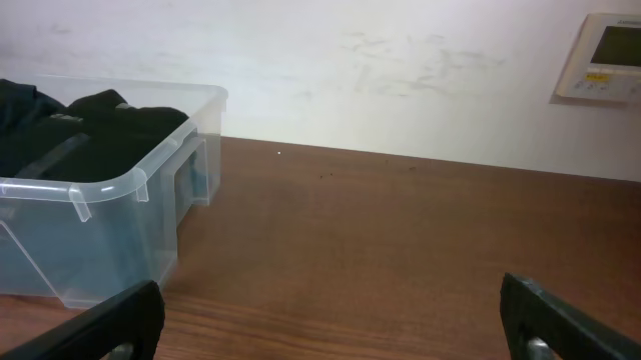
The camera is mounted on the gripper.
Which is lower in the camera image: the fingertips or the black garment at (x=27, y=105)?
The fingertips
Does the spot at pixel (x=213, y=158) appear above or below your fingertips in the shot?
Above
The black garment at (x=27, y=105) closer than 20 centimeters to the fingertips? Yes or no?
No
